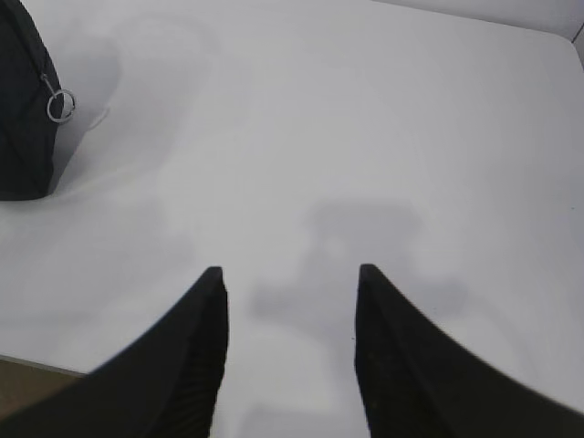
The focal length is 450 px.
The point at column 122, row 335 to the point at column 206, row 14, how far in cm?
42.7
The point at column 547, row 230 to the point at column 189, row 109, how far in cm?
38.2
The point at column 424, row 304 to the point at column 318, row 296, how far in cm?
9.0
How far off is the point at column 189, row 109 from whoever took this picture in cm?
48.5
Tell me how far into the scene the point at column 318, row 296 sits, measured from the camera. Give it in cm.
37.2
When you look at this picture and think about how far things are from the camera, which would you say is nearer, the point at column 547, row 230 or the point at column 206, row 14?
point at column 547, row 230
